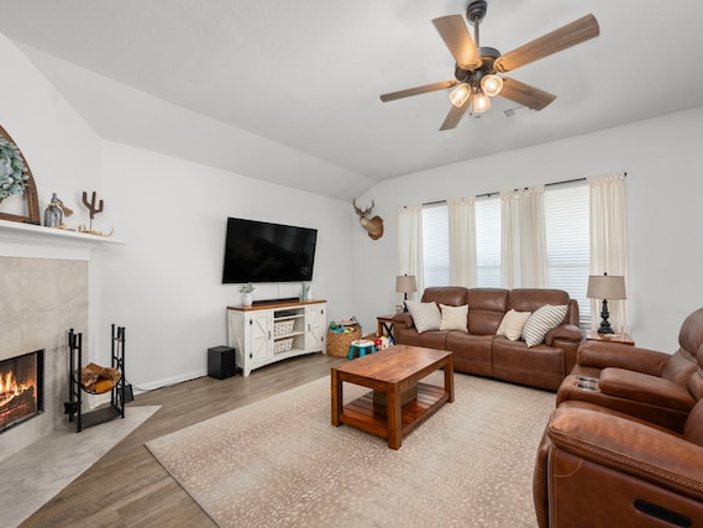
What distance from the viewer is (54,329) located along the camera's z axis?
8.36 ft

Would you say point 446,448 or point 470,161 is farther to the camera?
point 470,161

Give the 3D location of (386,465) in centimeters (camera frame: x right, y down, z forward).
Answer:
(22, 127, 200)

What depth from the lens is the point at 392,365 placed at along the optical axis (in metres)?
2.61

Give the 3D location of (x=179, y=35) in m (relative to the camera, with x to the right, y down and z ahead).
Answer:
(-1.15, -1.53, 2.16)

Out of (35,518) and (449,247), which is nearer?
(35,518)

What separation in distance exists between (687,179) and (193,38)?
15.4 ft

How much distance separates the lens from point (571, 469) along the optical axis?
40.1 inches

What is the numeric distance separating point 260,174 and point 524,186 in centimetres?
359

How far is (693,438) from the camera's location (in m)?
1.31

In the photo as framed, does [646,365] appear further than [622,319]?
No

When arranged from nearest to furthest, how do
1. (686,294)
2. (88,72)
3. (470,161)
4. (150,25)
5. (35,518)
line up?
(35,518)
(150,25)
(88,72)
(686,294)
(470,161)

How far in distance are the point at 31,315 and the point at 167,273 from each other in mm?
1296

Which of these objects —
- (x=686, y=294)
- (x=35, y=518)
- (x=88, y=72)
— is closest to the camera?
(x=35, y=518)

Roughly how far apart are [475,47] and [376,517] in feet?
8.37

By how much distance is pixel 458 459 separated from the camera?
6.67ft

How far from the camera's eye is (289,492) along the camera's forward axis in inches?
70.1

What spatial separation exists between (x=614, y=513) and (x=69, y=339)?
11.2ft

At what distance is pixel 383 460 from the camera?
2050 millimetres

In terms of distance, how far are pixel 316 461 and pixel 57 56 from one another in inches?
134

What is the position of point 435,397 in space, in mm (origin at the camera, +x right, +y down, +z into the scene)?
(745, 1176, 2776)

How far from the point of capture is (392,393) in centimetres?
217

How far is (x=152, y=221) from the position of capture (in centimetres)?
349
